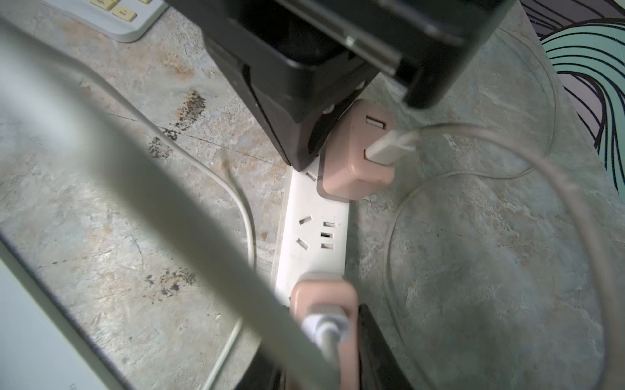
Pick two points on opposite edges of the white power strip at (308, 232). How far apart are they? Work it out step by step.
Actual size ≈ 3.9 cm
Edge pixels: (283, 229), (346, 237)
Apparent size = √((346 − 283)² + (237 − 229)²) = 64 px
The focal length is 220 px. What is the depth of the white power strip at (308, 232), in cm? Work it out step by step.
Depth = focal length × actual size ÷ apparent size = 220 × 3.9 ÷ 64 = 13.4 cm
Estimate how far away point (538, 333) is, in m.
0.179
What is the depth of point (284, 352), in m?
0.073
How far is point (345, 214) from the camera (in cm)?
14.1
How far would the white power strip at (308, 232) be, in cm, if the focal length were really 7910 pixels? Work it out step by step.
Depth = focal length × actual size ÷ apparent size = 7910 × 3.9 ÷ 64 = 482.0 cm
